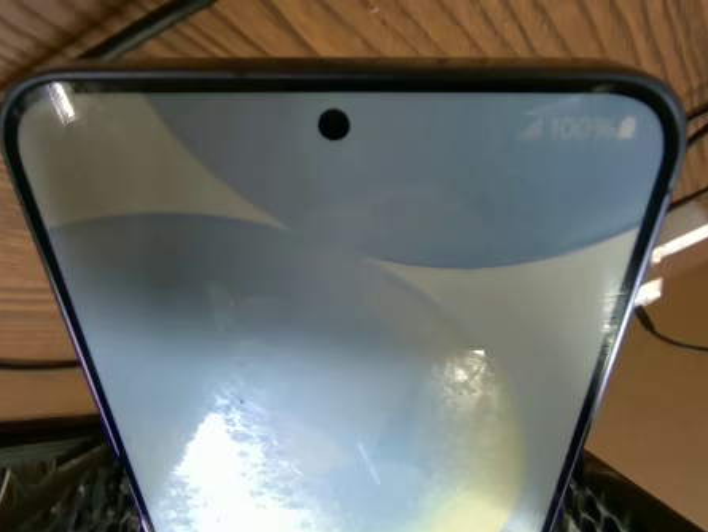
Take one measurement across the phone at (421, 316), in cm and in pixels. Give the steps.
Actual size ≈ 7.8 cm
Endpoints: (66, 316), (627, 316)
Size in pixels = 627 - 66 = 561 px
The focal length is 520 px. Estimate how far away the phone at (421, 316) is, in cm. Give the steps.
Depth = focal length × actual size / size in pixels = 520 × 7.8 / 561 = 7.2 cm
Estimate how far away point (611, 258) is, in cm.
6.5
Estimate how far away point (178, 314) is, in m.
0.07
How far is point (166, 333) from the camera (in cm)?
7.4
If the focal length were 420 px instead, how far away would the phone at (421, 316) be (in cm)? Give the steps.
Depth = focal length × actual size / size in pixels = 420 × 7.8 / 561 = 5.8 cm
